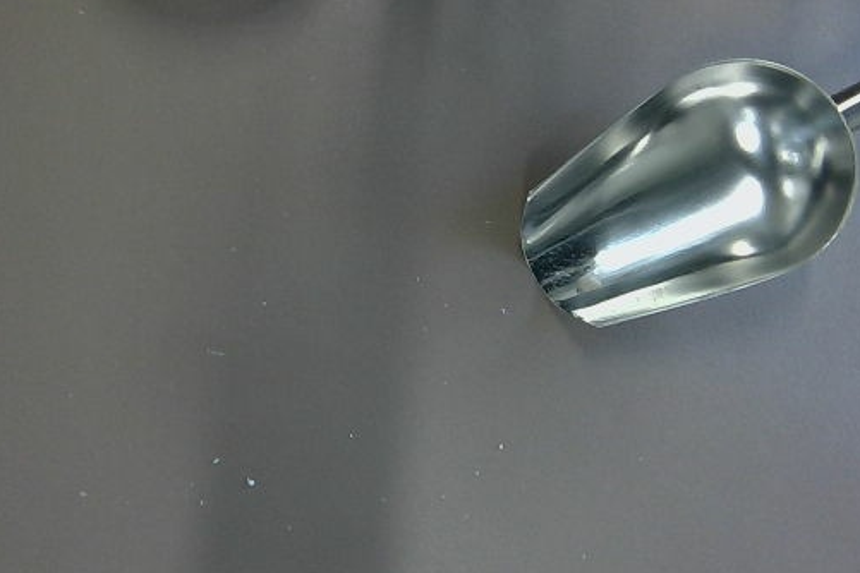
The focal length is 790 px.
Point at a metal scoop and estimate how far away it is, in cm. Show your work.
Position in the image: (723, 180)
Edge pixels: (726, 62), (794, 265)
Span in pixels = sqrt((794 - 726)^2 + (265 - 62)^2) = 214 px
Actual span: about 9.5 cm
Depth = focal length * actual span / span in pixels = 790 * 9.5 / 214 = 35.1 cm
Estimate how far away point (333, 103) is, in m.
0.39
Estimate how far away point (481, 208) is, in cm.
38.4
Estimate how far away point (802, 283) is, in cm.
37.4
